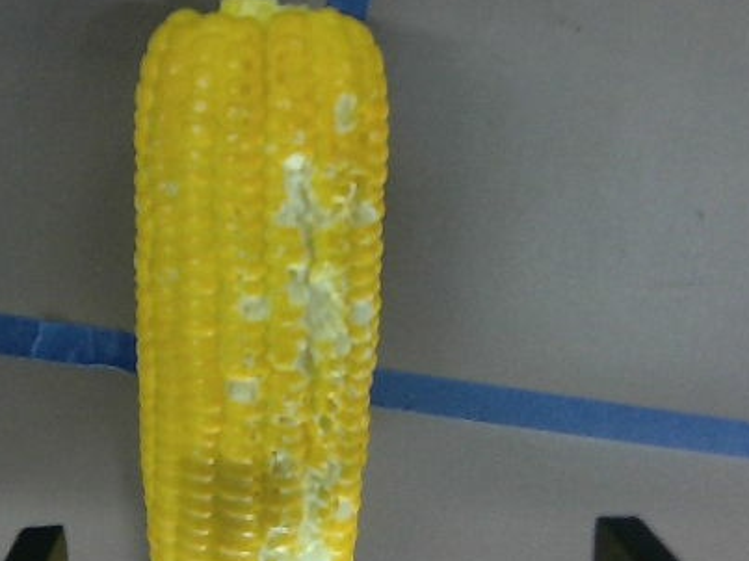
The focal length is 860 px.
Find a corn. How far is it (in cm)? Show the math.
Position in the image: (262, 112)
Endpoints: (138, 332), (376, 332)
Size in the image = 376 - 138 = 238 px
True size: about 4.8 cm
Distance = focal length * true size / size in the image = 860 * 4.8 / 238 = 17.3 cm
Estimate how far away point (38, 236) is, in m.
0.200
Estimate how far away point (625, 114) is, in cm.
21.0
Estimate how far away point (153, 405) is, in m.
0.178
